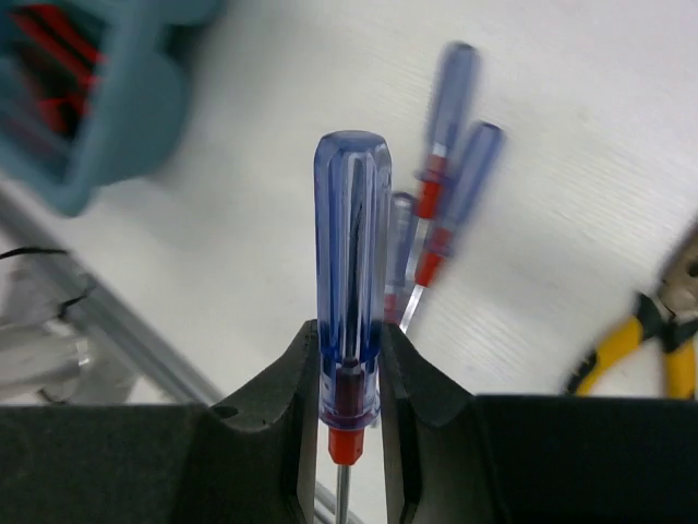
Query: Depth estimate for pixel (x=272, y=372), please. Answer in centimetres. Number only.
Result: 9.7
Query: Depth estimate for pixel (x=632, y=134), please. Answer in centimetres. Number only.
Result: 22.7
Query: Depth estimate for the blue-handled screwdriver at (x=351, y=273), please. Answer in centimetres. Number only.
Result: 11.6
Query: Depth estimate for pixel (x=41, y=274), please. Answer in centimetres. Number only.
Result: 43.1
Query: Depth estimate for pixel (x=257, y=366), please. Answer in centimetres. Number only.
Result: 34.1
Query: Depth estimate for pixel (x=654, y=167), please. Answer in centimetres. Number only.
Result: 22.3
